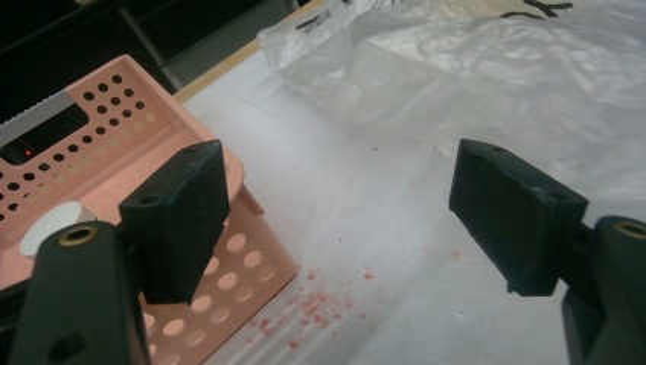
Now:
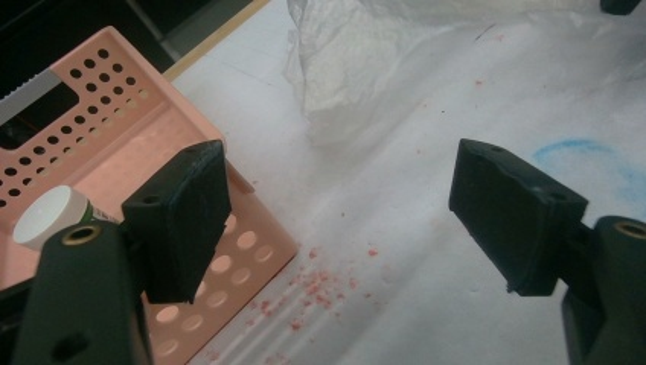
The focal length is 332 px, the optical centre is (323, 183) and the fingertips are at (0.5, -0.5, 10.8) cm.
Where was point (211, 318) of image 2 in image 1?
[212, 334]
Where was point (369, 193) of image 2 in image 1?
[366, 221]
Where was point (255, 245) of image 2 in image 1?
[259, 265]
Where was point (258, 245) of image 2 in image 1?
[262, 265]
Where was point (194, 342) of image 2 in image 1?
[194, 358]
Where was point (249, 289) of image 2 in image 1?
[250, 307]
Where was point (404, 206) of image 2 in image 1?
[398, 233]
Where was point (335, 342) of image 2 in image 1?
[332, 360]
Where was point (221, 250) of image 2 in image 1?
[229, 266]
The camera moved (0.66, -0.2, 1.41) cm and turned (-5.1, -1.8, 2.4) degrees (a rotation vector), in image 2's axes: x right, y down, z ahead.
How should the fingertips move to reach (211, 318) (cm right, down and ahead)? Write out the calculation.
Match in image 1: (212, 334)
Lens distortion: small
With the camera's turn undone = (212, 334) rotated by (5.1, 1.8, -2.4) degrees = (233, 302)
Disparity in x = 233 − 211 = 22 px
Pixels from centre = 233 − 323 = -90 px
Depth = (focal length × move right − pixels from centre × move ahead) ÷ disparity = (332 × 0.66 − (-90) × 1.41) ÷ 22 = (219.12 − (-126.9)) ÷ 22 = 346.02 ÷ 22 = 15.7 cm
Right of the camera ≈ -5.4 cm
Down from the camera ≈ 6.5 cm
Offset = (right, down, depth) − fingertips = (-5.4, 6.5, 15.7) − (0.5, -0.5, 10.8) = (-5.9, 7.0, 4.9) cm
Between the fingers? no
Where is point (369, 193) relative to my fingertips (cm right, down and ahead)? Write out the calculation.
Match in image 1: (366, 221)
Lens distortion: small
With the camera's turn undone = (366, 221) rotated by (5.1, 1.8, -2.4) degrees = (377, 189)
Disparity in x = 377 − 369 = 8 px, too small to triangulate
Depth ≈ 18.5 cm
Right of the camera = (x − centre x) × depth ÷ focal length = (369 − 323) × 18.5 ÷ 332 = 2.6 cm
Down from the camera = (y − centre y) × depth ÷ focal length = (193 − 183) × 18.5 ÷ 332 = 0.6 cm
Offset = (right, down, depth) − fingertips = (2.6, 0.6, 18.5) − (0.5, -0.5, 10.8) = (2.1, 1.1, 7.7) cm
Between the fingers? no
